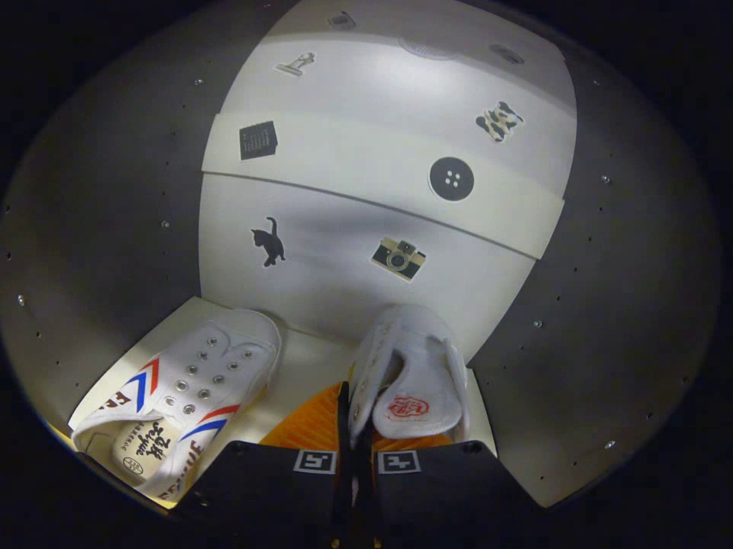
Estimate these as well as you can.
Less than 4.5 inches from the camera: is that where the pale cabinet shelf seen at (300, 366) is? No
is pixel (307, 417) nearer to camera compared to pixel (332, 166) Yes
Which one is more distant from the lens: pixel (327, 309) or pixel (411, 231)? Pixel (327, 309) sits farther back.
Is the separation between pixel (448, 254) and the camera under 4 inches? No
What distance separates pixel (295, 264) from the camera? 8.8 inches, roughly.
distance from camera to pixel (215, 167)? Estimated at 7.3 inches.
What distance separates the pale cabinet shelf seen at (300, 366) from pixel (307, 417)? Looks like 4.6 inches.
